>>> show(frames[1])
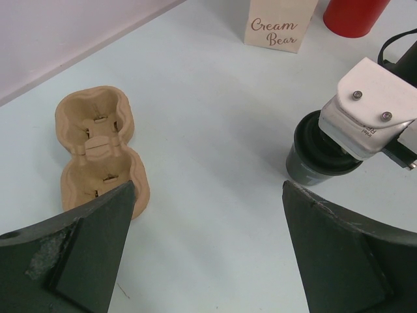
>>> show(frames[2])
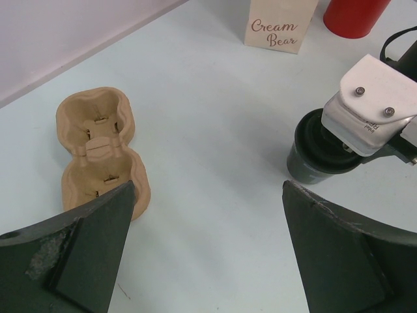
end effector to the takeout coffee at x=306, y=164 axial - 11.4 centimetres
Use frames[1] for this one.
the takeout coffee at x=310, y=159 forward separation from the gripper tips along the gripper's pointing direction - 11.3 centimetres
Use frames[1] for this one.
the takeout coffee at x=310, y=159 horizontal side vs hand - Right
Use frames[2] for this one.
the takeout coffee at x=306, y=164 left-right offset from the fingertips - Right by 12.1 centimetres
